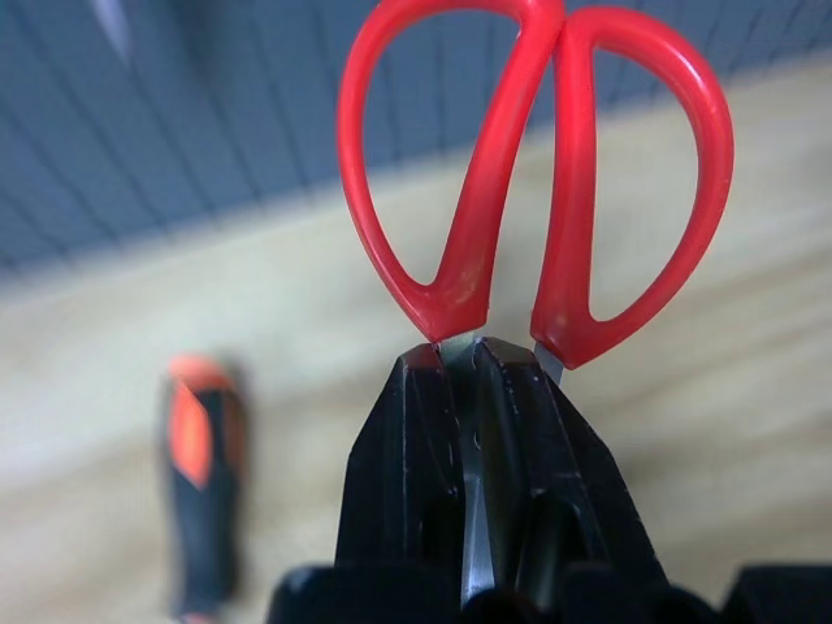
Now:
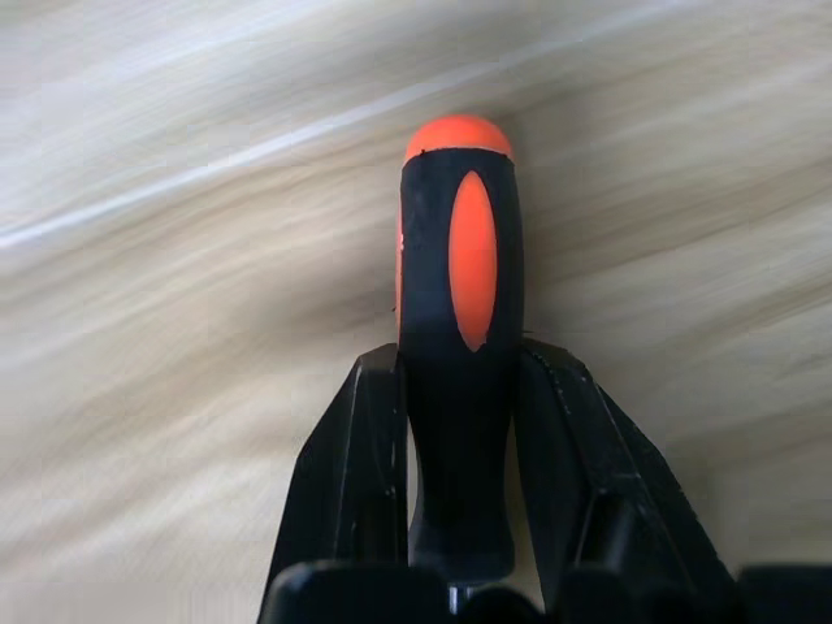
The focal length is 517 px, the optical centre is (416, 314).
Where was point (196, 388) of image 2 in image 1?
[140, 570]
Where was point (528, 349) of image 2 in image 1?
on the gripper
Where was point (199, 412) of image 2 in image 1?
[139, 589]
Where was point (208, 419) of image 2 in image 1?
[144, 593]
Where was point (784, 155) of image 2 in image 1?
hidden
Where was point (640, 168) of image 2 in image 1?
hidden
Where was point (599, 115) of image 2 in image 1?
hidden
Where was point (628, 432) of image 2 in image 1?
on the gripper
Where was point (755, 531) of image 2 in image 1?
out of view
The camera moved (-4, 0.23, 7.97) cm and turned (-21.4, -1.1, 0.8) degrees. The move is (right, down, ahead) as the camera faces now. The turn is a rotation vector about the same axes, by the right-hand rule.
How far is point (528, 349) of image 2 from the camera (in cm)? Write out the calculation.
In image 1: it moves with the camera, so can't triangulate
Depth by eye ≈ 9.3 cm
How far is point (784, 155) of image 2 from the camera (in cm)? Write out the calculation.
In image 1: hidden, so can't triangulate
Depth by eye ≈ 11.1 cm
